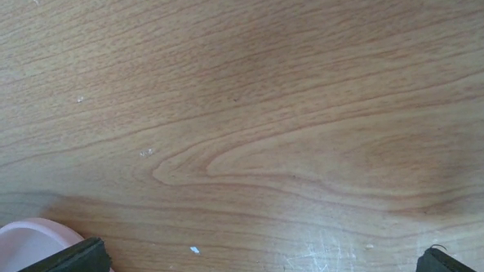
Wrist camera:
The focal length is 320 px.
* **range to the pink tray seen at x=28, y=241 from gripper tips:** 14 cm
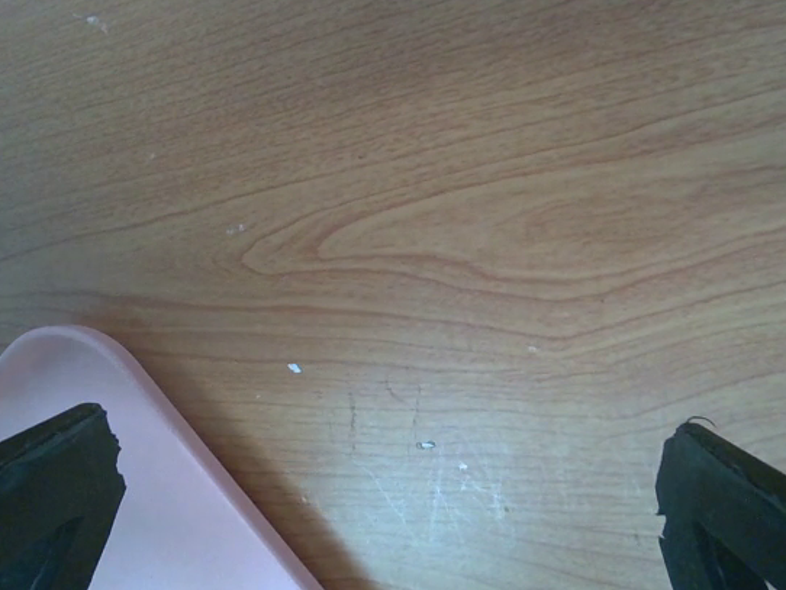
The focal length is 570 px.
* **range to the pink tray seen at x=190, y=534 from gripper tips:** 14 cm
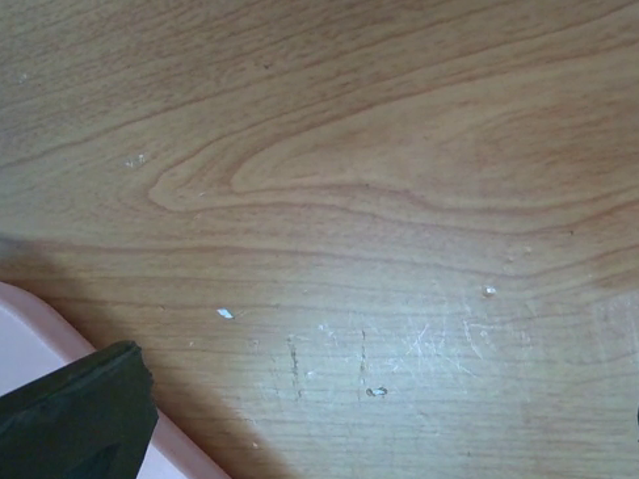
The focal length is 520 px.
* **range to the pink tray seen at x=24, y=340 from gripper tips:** 12 cm
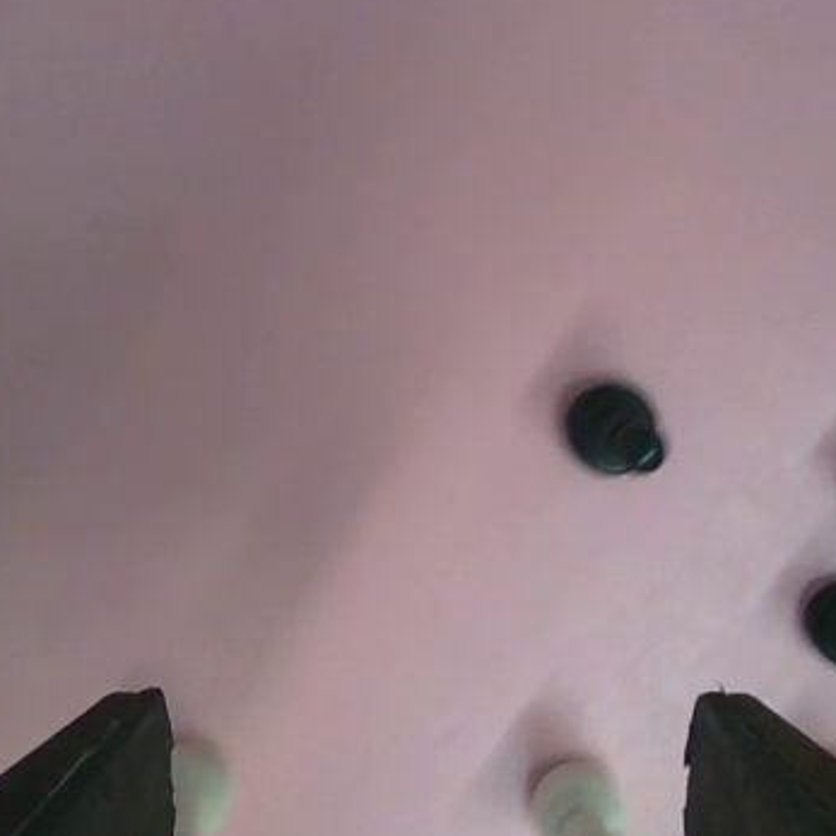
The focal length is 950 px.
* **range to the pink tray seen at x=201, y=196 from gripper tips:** 10 cm
